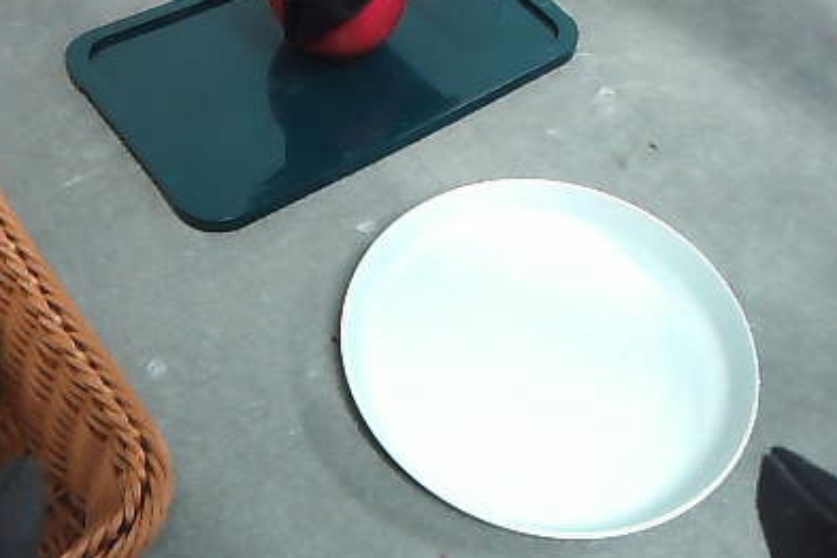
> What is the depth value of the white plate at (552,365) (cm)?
44.3 centimetres from the camera.
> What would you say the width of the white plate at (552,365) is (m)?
The white plate at (552,365): about 0.186 metres.
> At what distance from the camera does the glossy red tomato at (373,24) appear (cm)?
That's 52.9 centimetres.
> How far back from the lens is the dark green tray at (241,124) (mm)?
About 520 millimetres from the camera.
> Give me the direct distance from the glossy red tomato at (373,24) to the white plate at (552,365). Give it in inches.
Around 8.4 inches, point to point.
